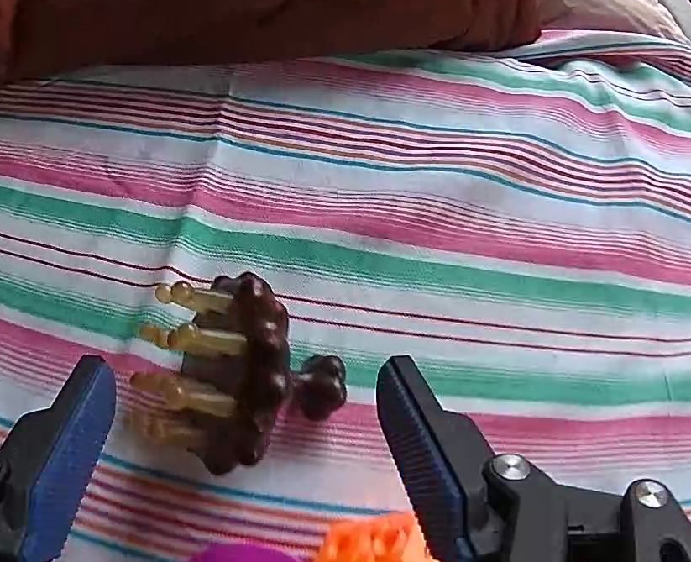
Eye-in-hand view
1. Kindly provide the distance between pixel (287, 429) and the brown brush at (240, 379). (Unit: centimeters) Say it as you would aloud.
Five centimetres
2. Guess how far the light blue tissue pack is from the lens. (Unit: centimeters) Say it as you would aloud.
Not found
